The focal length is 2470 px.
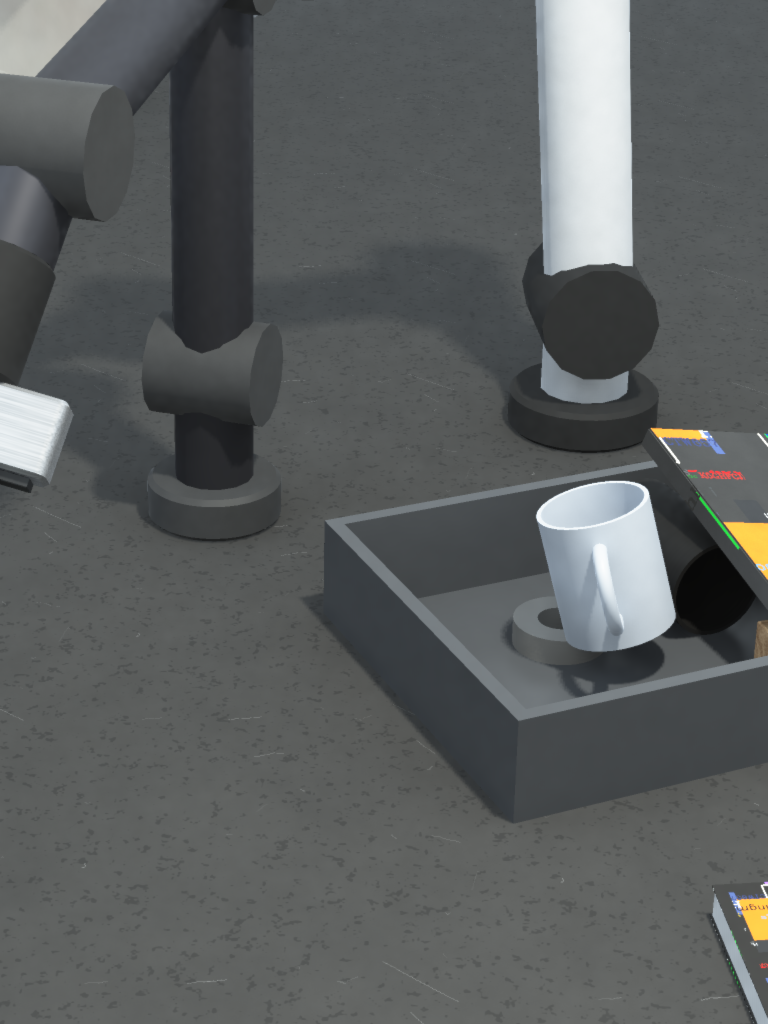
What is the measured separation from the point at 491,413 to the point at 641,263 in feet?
1.355

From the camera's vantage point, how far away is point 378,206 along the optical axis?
260.0 cm

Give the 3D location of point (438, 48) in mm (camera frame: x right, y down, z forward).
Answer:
(70, -594, 3160)

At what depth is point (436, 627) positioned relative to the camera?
161.7 cm

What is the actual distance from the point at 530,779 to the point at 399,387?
692 millimetres

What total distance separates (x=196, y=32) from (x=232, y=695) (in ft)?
1.462

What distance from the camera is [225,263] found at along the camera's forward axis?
181.2 cm

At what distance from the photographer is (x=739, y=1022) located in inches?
53.95

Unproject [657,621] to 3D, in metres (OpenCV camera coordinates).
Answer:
(0.186, 0.075, 1.681)

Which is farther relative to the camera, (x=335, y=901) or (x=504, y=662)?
(x=504, y=662)

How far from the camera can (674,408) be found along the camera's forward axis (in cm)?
213.7

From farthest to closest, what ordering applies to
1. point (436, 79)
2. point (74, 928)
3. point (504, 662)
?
point (436, 79), point (504, 662), point (74, 928)

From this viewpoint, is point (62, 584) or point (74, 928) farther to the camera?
point (62, 584)

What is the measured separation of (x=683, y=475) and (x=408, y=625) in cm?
24.1

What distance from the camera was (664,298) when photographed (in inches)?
93.49

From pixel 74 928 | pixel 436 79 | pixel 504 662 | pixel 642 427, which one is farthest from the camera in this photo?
pixel 436 79

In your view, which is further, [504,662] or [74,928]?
[504,662]

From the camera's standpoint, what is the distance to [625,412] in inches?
80.39

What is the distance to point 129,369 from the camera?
2190mm

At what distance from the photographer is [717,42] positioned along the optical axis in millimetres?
3214

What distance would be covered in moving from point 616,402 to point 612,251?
133 mm

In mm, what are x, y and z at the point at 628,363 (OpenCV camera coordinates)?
(201, -122, 2025)

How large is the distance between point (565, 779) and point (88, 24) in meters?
0.560
